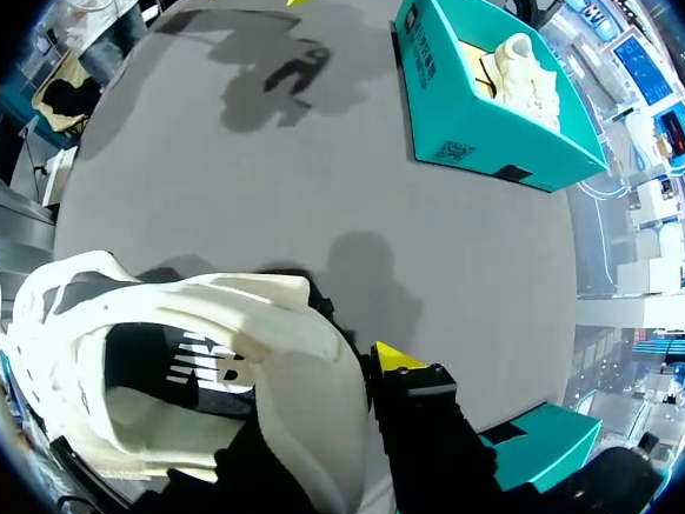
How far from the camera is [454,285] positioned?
287mm

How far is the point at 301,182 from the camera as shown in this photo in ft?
0.91

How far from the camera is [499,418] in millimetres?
275

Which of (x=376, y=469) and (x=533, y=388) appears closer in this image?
(x=376, y=469)

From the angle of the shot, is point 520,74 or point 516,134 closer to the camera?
point 516,134

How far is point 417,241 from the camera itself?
0.29 metres

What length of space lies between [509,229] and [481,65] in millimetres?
363

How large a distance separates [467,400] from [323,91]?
0.48 meters

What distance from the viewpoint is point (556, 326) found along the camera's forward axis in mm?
307

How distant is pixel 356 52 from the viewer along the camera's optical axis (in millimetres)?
313

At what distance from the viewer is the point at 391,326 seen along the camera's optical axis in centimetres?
27.2

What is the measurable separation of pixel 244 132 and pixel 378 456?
1.497 ft

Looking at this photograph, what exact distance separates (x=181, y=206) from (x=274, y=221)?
12.4cm

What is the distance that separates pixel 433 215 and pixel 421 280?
82 millimetres

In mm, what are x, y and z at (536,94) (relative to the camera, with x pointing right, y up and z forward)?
(308, 262, 244)

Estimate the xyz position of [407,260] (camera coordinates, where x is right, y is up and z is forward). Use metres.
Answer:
(0.076, -0.004, 0.283)

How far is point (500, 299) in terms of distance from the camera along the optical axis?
0.29m

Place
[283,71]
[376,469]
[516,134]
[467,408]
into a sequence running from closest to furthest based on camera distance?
[516,134]
[376,469]
[467,408]
[283,71]

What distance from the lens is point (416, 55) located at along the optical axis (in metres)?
0.26

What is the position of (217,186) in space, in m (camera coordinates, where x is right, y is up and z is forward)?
(-0.150, 0.084, 0.263)

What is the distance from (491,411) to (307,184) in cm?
41.3

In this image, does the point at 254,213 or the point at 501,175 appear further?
the point at 501,175

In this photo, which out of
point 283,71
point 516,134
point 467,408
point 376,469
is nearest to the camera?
point 516,134
